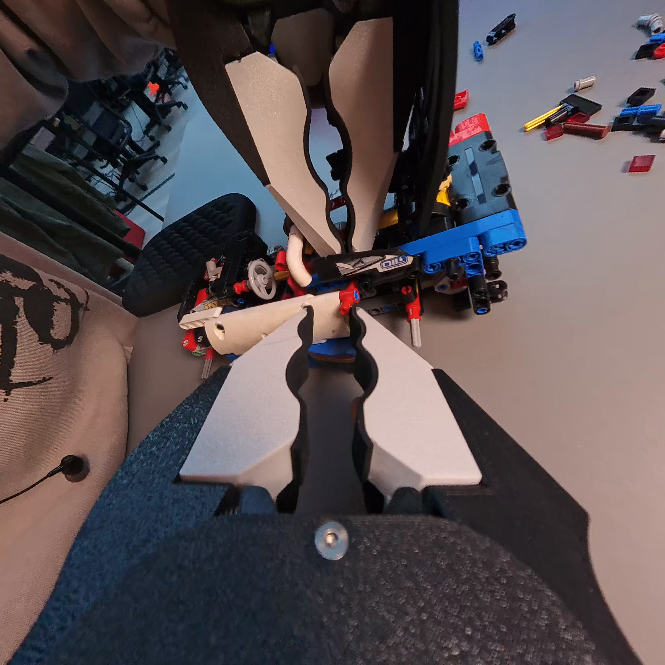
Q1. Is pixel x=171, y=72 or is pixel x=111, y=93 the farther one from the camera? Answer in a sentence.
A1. In terms of distance to the camera, between pixel x=171, y=72 and pixel x=111, y=93 the larger belongs to pixel x=171, y=72.

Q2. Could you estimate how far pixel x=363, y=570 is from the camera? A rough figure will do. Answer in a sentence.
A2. In camera coordinates, pixel x=363, y=570 has a depth of 2 inches.

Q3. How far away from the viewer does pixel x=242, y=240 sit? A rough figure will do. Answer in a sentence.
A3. From the viewpoint of this photo, pixel x=242, y=240 is 8 inches away.

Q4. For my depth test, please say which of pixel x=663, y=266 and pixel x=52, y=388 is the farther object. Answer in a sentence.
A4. Measured from the camera, the farther of pixel x=663, y=266 and pixel x=52, y=388 is pixel x=52, y=388.

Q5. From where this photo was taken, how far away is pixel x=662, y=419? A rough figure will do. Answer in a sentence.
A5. Pixel x=662, y=419 sits 4 inches from the camera.

